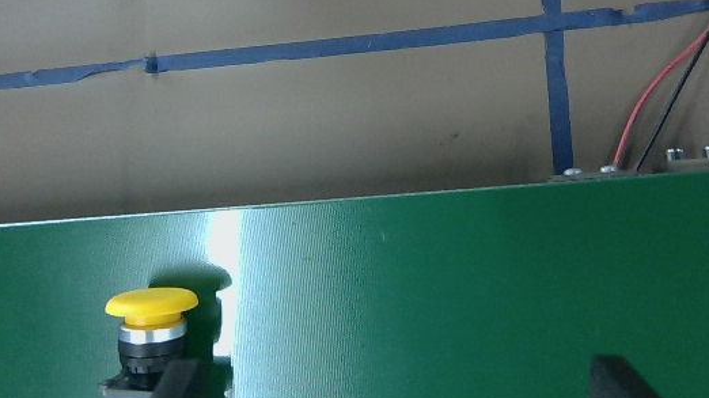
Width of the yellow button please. about 19 mm
